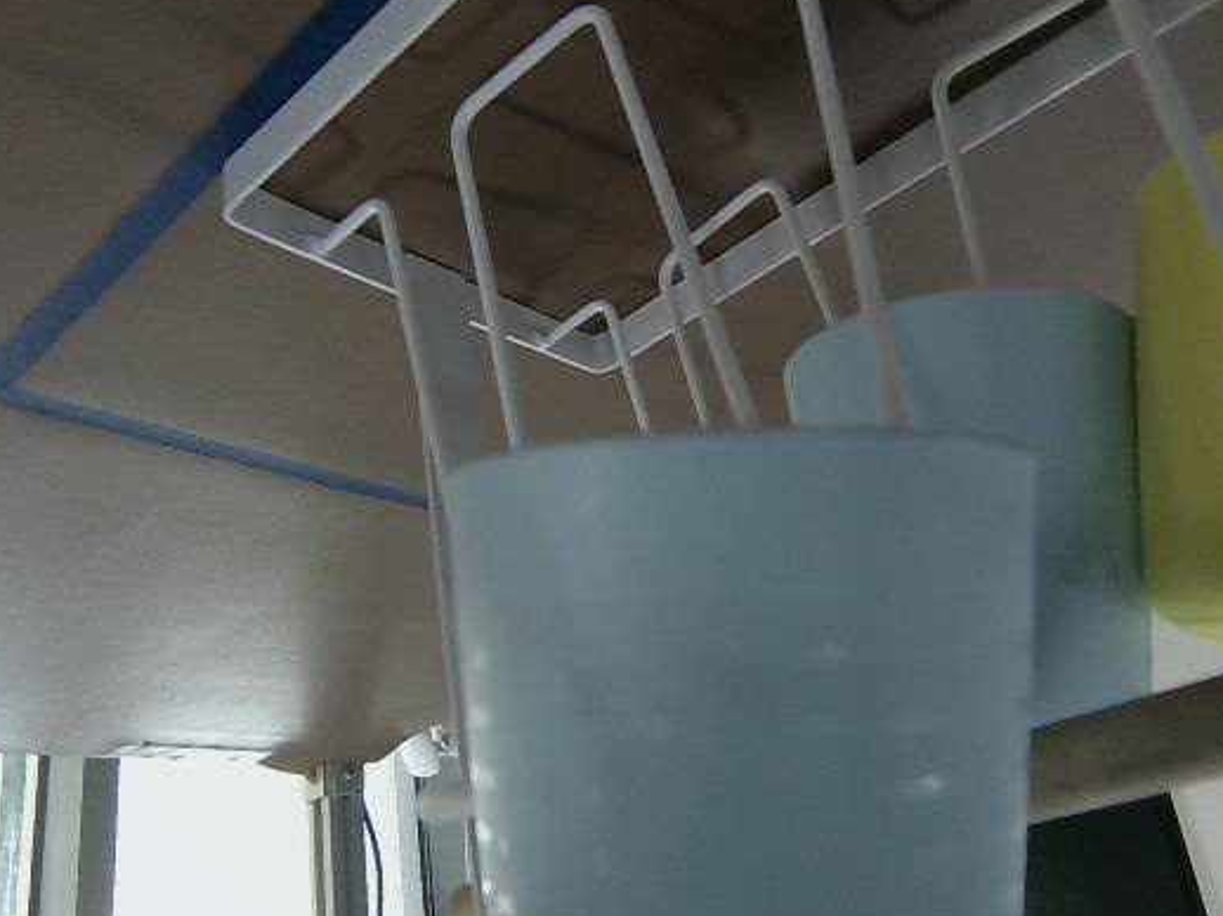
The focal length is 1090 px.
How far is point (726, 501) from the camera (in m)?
0.099
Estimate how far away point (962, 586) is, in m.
0.106
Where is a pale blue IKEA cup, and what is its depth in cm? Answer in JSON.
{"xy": [740, 643], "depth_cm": 10.0}
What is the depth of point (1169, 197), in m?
0.203
